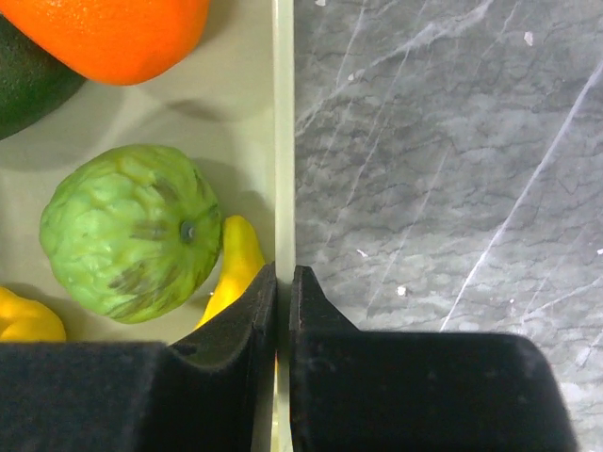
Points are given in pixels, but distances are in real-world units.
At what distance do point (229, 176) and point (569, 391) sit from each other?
0.701 feet

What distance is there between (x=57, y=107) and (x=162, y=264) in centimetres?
10.1

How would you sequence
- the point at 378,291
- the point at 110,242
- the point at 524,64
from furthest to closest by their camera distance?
1. the point at 378,291
2. the point at 524,64
3. the point at 110,242

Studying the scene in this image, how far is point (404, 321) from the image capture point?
0.217 m

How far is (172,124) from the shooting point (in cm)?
20.0

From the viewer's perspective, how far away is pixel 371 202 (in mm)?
203

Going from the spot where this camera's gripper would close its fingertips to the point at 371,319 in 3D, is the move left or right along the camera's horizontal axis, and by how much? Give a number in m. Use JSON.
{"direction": "right", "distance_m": 0.042}

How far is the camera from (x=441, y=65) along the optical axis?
0.184 m

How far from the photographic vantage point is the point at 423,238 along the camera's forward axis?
20.5 cm

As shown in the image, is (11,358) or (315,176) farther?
(315,176)

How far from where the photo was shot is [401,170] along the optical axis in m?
0.197

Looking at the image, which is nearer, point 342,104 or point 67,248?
point 67,248

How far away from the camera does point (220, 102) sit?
0.195 m

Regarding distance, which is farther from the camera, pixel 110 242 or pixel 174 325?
pixel 174 325

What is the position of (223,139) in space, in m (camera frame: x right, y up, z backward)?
(-0.038, 0.042, -0.199)

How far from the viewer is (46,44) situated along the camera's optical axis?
0.145m

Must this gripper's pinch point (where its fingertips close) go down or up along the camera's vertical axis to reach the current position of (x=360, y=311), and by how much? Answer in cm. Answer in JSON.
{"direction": "down", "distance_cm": 2.7}

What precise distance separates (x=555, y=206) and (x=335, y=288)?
114mm

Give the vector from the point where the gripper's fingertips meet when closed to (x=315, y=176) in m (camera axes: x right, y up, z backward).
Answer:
(0.011, 0.042, -0.053)

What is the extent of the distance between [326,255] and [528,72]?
0.127 meters

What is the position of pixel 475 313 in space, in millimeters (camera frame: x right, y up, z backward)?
(90, -45, -211)

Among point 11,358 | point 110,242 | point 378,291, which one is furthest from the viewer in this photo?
point 378,291

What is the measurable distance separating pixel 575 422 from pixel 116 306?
0.797 ft

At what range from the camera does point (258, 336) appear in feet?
0.279

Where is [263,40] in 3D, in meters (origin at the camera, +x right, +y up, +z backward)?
(-0.017, 0.085, -0.186)

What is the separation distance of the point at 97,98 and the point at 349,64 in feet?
0.405

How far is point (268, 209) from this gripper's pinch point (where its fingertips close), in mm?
61
